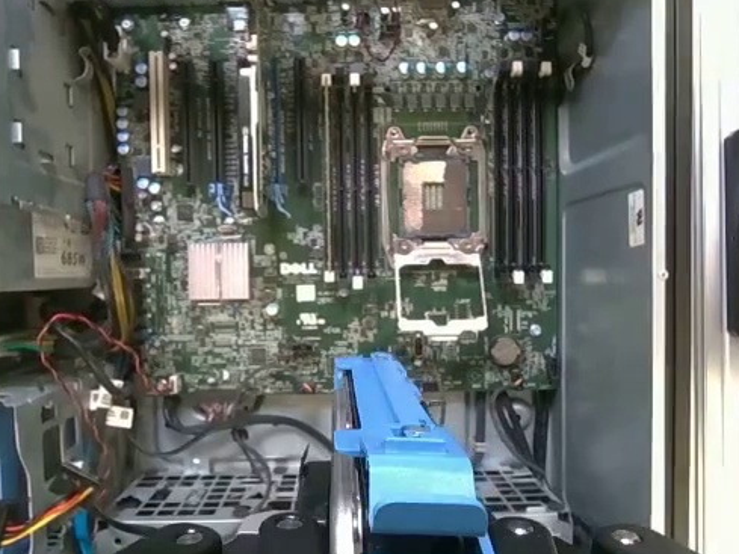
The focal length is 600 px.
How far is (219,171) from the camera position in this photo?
43.2 centimetres

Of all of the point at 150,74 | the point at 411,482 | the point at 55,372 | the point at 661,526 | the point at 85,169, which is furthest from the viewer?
the point at 150,74

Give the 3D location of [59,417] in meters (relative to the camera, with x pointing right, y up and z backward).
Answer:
(-0.184, -0.083, -0.340)

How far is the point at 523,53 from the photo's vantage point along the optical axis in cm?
45.2

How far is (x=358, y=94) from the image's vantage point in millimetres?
440

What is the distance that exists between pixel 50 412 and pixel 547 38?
0.421 metres

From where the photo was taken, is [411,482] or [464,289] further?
[464,289]

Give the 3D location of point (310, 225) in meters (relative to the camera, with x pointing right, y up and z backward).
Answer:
(-0.044, 0.037, -0.441)

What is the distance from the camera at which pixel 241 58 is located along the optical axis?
44.1 centimetres

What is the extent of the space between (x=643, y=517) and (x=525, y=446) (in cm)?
14.7

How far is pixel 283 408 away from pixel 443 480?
1.192ft

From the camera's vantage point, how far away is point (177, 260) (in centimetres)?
43.6

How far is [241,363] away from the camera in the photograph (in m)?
0.439

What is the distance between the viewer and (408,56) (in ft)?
1.463

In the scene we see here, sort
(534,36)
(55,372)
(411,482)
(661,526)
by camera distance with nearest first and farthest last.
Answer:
(411,482)
(661,526)
(55,372)
(534,36)

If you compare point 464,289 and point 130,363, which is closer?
point 130,363

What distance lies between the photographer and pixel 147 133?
0.434 meters

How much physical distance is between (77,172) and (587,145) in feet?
1.118

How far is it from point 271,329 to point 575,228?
0.229 metres

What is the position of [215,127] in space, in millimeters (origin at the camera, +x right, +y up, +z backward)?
(-111, 108, -430)

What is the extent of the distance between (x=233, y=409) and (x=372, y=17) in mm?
306

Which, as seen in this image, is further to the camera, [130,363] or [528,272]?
[528,272]

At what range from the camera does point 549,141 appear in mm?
455
